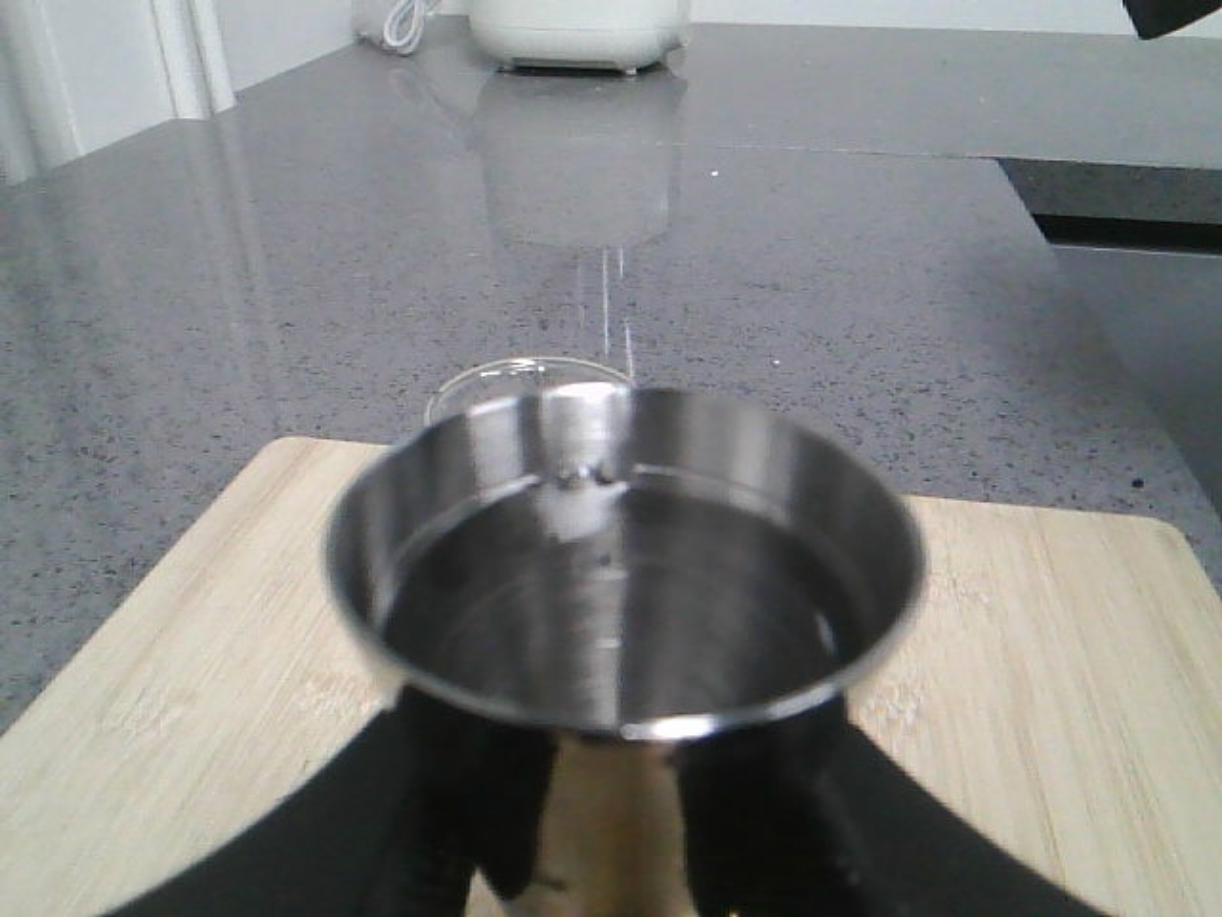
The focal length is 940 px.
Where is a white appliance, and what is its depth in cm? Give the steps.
Position in the image: (625, 37)
Endpoints: (474, 37), (688, 37)
Apparent size = 688 - 474 = 214 px
True size ≈ 20.9 cm
Depth = focal length · true size / apparent size = 940 · 20.9 / 214 = 91.8 cm
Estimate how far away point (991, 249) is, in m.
0.515
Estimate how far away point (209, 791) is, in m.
0.193
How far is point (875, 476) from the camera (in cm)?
9.6
